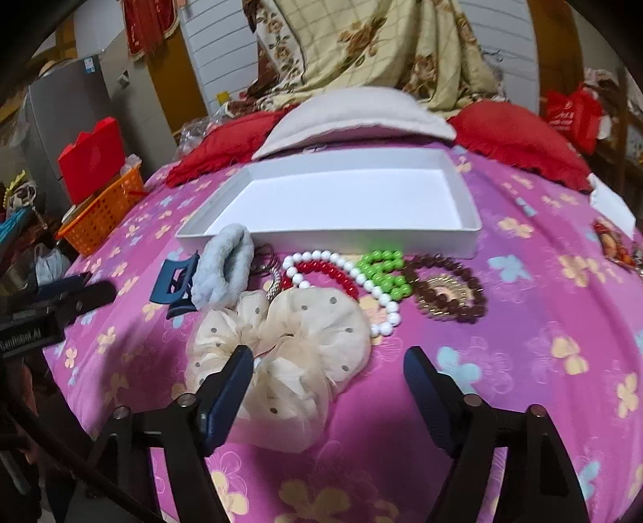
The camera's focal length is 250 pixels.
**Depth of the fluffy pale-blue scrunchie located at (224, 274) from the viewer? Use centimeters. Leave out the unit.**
19.2

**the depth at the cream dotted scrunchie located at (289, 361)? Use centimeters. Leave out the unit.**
13.3

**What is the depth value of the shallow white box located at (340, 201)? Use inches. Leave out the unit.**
11.6

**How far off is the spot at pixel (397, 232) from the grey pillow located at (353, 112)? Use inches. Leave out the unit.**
14.5

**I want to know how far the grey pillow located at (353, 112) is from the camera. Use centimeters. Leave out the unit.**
40.4

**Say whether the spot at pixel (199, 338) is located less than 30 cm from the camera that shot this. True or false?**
True.

